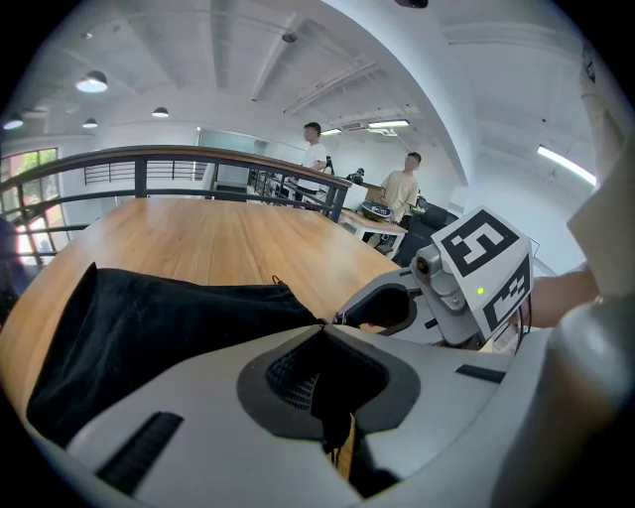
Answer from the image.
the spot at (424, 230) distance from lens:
115.3 cm
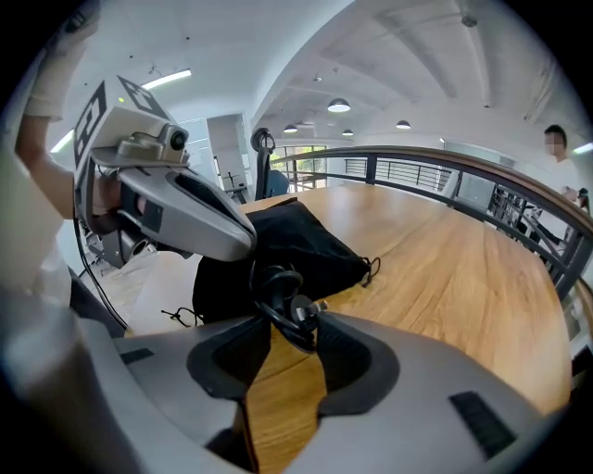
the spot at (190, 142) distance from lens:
234.5 cm
